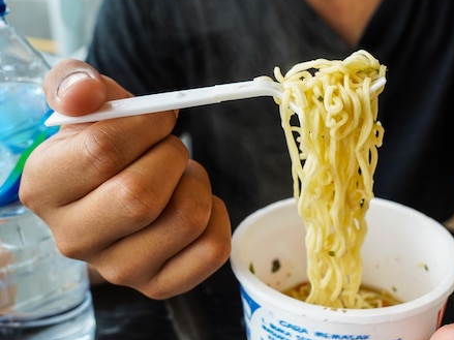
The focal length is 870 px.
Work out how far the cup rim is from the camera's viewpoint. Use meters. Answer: 0.356 metres.
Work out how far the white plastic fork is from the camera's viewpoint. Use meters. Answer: 0.363 metres.
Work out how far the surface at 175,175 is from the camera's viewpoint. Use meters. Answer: 0.383 metres.
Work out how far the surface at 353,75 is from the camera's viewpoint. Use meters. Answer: 0.404 metres.
